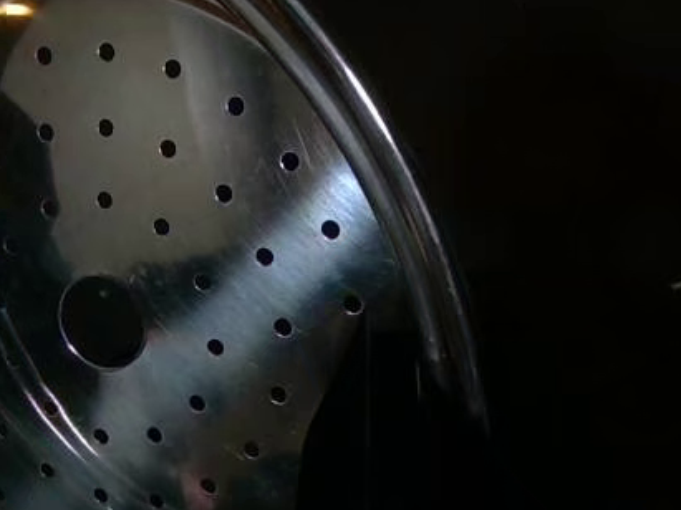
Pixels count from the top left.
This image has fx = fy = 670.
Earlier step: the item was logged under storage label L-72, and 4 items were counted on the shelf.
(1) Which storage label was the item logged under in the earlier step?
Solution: The item was logged under storage label L-72.
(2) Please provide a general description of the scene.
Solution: A shiny, round metal item with a curved rim occupies the left part of the view, and its surface reflects patches of light. The rest of the scene is very dark, with almost nothing discernible in the background.
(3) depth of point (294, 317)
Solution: 16.2 cm or so.
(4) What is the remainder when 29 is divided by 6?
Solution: The remainder is 5.
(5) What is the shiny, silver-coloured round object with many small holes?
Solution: It appears to be a perforated metal steamer or strainer tray.
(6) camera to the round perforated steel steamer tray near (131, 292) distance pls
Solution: Looks like 17.8 cm.
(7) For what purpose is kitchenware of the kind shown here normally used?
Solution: It is normally used for steaming or draining food.
